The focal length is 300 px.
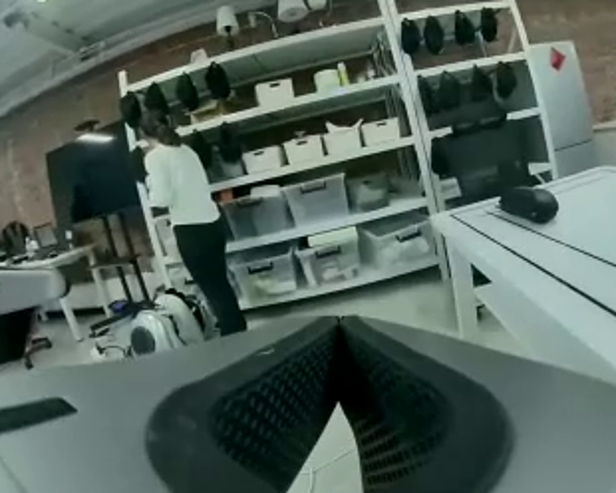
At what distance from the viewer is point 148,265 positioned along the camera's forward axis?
2854mm

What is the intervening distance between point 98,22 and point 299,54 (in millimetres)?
2258

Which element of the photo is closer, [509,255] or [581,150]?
[509,255]

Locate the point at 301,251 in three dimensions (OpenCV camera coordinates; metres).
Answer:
(-0.047, 0.034, 2.015)

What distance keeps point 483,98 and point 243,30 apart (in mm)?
2138

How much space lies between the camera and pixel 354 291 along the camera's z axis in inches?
90.48

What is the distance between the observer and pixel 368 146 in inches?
74.73

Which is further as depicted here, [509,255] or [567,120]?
[567,120]

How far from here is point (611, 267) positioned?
0.879ft

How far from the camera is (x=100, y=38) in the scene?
2.486 metres

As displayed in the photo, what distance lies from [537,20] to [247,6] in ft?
9.759

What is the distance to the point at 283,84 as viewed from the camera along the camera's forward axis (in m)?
1.802

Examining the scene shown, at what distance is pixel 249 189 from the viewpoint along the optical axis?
2.129 metres

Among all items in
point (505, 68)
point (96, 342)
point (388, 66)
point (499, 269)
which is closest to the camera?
point (499, 269)

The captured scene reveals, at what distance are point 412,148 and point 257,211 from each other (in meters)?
1.386

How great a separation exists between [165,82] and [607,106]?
432.5 centimetres

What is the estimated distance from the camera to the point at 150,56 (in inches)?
95.31

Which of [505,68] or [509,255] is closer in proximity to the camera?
[509,255]

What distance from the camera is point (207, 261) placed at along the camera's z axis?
1.695m

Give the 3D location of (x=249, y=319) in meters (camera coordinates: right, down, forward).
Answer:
(-0.436, 0.546, 2.296)

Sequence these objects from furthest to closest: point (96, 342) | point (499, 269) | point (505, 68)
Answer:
1. point (96, 342)
2. point (505, 68)
3. point (499, 269)

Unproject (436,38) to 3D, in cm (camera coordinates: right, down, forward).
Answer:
(83.7, -133.9, 153.0)

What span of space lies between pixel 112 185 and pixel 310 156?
1771 millimetres
